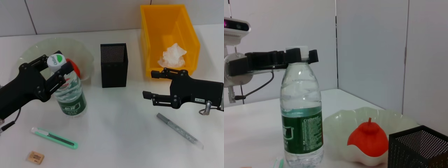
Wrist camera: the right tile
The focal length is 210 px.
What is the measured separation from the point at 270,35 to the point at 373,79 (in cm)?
41.5

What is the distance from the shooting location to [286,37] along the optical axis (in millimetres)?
823

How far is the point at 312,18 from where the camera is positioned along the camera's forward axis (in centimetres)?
85.4

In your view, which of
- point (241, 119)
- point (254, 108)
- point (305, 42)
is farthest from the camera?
point (305, 42)

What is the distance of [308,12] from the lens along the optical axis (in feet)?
2.756

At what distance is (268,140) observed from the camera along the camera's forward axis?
0.528m

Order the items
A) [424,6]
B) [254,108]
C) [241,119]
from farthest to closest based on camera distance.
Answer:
[254,108] > [241,119] > [424,6]

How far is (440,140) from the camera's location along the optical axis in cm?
31.8

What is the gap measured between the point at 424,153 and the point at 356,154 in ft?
0.383

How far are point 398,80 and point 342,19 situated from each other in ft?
1.228

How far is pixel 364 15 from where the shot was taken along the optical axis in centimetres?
73.3

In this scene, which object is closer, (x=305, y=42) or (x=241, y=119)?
(x=241, y=119)

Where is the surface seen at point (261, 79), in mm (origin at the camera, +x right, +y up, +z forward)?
(-296, 22, 816)

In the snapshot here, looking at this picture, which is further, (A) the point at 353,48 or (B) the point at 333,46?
(B) the point at 333,46

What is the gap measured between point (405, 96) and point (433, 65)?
0.134 meters

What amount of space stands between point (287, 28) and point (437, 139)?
2.206 feet

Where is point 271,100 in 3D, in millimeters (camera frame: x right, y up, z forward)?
(-264, -62, 835)

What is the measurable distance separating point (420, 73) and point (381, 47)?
0.169 meters

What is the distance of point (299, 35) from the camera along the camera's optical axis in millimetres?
843

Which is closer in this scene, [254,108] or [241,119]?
[241,119]

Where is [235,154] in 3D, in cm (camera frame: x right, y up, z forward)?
(-22.8, -15.4, 47.1)

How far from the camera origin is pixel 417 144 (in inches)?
13.63

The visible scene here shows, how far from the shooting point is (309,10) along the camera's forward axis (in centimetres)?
84.1
